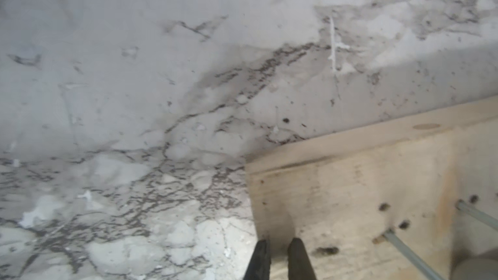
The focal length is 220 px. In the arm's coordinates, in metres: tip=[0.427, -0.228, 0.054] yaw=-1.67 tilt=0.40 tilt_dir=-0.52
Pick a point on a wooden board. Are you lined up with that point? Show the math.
Wooden board: at (423, 160)
Where the gripper would land: (274, 248)
Offset right in the image ≈ 0.070 m
Offset up in the image ≈ 0.034 m
Image right, in the arm's axes = (cos(yaw), sin(yaw)) = (cos(-1.67), sin(-1.67)) = (-0.099, -0.995)
Image up, in the arm's axes = (-sin(yaw), cos(yaw)) = (0.995, -0.099)
Move = offset right * image right + offset up * image up = 0.070 * (-0.099, -0.995) + 0.034 * (0.995, -0.099) = (0.027, -0.073) m
Goal = tip + move = (0.427, -0.228) + (0.027, -0.073) = (0.454, -0.301) m
Length of the move = sqrt(0.027^2 + (-0.073)^2) = 0.078 m
Lined up (within 0.02 m)? 0.078 >= 0.02, so no
